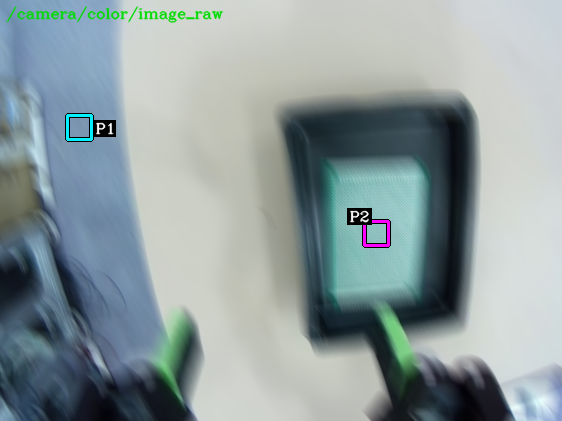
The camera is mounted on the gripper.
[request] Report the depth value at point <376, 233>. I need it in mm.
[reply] Approx. 262 mm
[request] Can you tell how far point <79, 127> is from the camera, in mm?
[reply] Approx. 1085 mm
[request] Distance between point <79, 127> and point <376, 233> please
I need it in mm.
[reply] Approx. 1229 mm
